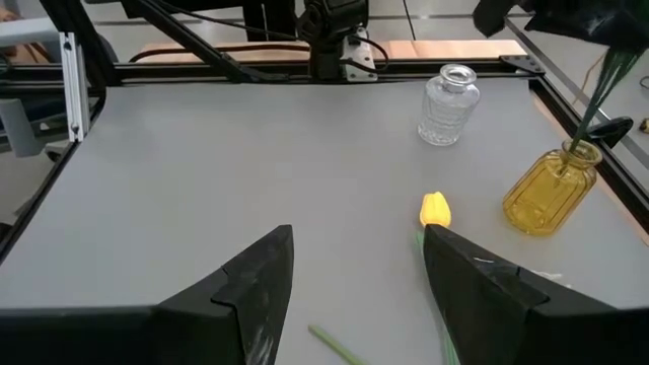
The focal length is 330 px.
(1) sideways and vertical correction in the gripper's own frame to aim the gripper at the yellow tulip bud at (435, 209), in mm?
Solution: To line the gripper up with the yellow tulip bud at (435, 209) in its own frame, it should move 108 millimetres to the right and 100 millimetres down.
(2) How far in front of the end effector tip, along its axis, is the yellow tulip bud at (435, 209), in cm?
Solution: Roughly 23.8 centimetres.
